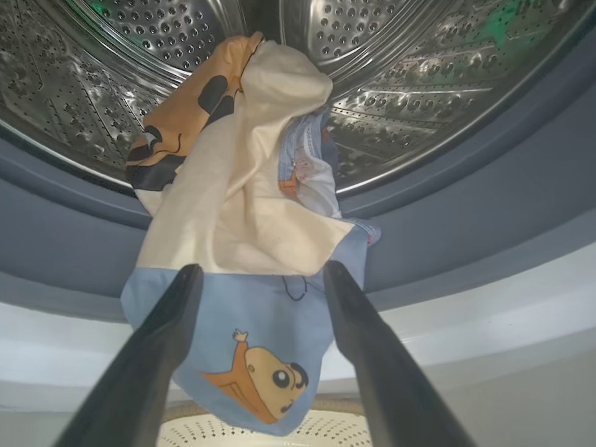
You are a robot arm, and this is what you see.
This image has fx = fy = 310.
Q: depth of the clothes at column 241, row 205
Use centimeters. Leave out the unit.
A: 18.9
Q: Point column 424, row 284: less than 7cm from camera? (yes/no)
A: No
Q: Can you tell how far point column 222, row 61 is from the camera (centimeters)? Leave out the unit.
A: 21.3
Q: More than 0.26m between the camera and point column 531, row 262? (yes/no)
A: No
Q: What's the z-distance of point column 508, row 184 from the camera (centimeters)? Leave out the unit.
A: 13.5
